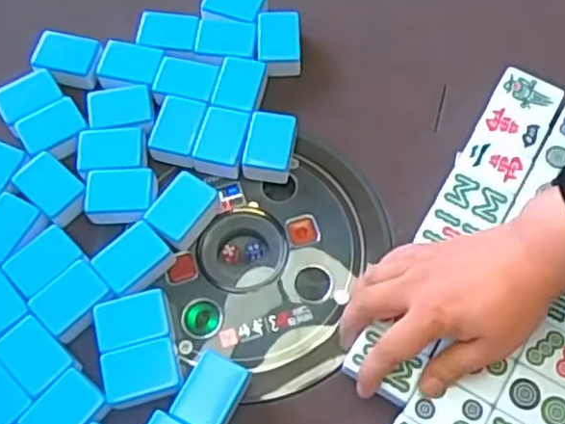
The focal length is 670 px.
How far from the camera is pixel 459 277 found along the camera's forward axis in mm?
436

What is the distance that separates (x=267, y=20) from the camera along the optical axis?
597mm

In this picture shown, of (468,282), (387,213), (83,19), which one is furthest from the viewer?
(83,19)

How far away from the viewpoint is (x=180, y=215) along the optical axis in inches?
20.70

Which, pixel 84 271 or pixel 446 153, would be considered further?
pixel 446 153

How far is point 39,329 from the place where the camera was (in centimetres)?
49.2

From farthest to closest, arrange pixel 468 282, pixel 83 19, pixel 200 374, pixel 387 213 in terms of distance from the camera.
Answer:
pixel 83 19 → pixel 387 213 → pixel 200 374 → pixel 468 282

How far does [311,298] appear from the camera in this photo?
0.518 m

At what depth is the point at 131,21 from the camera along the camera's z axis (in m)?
0.904

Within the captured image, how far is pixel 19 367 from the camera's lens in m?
0.481

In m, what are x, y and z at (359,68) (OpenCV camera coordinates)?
(0.070, -0.130, 0.613)

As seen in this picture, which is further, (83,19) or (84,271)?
(83,19)

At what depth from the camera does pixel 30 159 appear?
0.547 m

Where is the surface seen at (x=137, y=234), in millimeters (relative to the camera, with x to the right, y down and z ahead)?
(-111, 17, 518)

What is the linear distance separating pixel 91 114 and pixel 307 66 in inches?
7.58

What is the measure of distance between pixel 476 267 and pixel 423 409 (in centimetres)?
10.8

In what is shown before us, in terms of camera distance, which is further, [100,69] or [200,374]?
[100,69]

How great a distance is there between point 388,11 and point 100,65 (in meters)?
0.450

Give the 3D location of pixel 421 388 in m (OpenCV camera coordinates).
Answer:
(0.096, 0.123, 0.463)

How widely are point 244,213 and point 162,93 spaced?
0.124 metres

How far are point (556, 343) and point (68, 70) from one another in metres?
0.450

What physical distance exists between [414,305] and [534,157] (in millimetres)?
184

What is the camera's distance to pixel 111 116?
1.849 ft
